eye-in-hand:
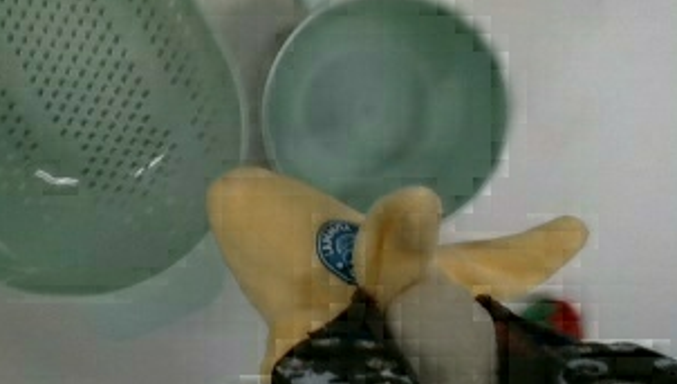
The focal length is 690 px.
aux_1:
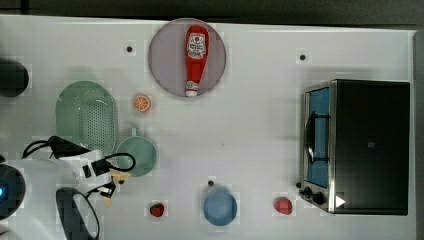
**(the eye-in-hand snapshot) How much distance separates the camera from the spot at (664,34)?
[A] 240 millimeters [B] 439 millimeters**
B

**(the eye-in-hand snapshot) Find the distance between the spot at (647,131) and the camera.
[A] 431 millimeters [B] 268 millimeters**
A

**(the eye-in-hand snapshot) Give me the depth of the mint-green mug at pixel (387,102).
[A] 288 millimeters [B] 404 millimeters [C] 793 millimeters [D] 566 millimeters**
B

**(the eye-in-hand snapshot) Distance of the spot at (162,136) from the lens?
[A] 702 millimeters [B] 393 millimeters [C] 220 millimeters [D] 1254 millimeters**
B

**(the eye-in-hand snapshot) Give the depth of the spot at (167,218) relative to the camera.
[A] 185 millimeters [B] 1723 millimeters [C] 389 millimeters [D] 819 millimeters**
C

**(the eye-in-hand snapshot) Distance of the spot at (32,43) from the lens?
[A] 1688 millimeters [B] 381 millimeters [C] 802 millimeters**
B

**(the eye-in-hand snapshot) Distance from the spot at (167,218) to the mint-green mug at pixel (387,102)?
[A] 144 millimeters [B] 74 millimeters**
A

